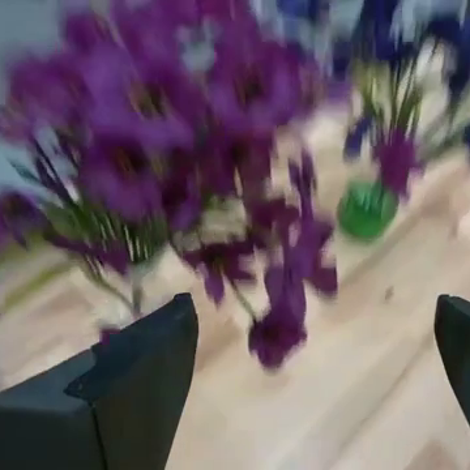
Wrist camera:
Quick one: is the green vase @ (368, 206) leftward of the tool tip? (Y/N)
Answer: N
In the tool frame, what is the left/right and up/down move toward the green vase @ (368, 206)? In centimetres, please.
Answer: 9.0 centimetres right; 7.6 centimetres down
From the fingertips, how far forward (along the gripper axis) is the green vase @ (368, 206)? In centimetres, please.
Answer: approximately 37.4 centimetres
